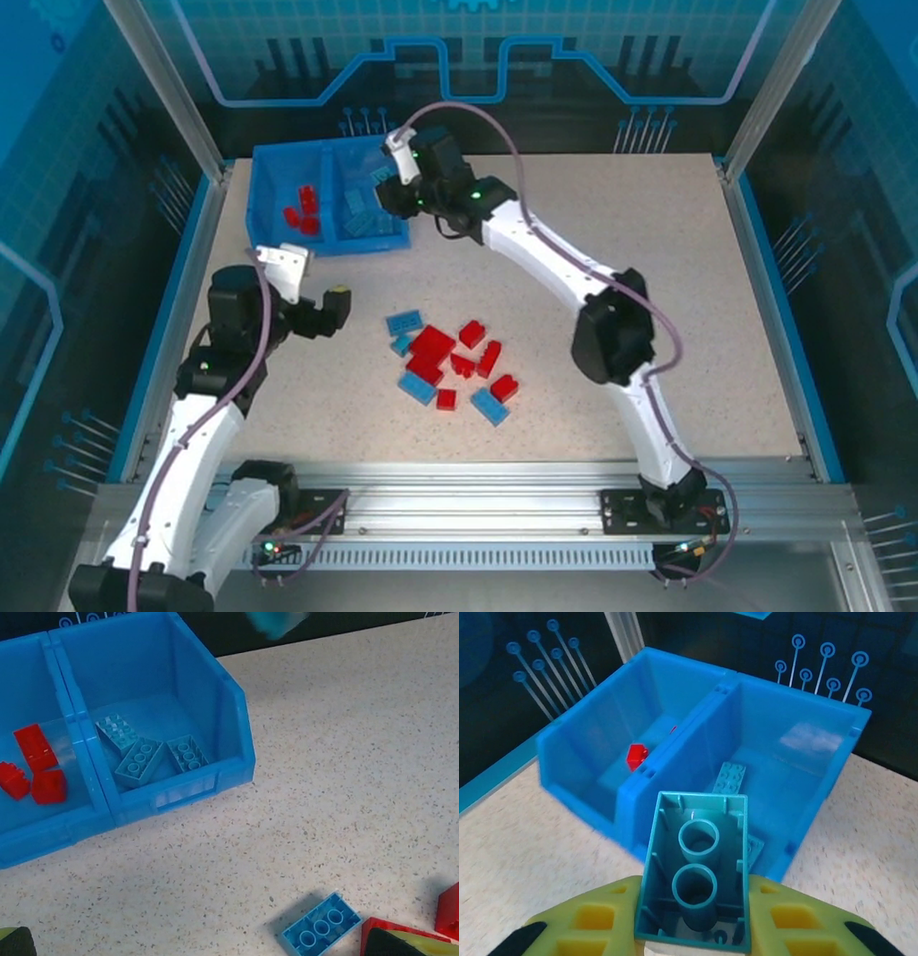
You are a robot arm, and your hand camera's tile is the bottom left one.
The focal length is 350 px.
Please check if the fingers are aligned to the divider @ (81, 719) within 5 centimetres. No
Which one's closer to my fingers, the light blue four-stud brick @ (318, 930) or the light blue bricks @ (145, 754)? light blue four-stud brick
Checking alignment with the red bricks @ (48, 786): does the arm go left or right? left
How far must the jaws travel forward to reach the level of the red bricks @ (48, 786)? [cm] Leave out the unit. 28.5
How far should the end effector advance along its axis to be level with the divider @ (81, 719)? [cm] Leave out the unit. 24.5
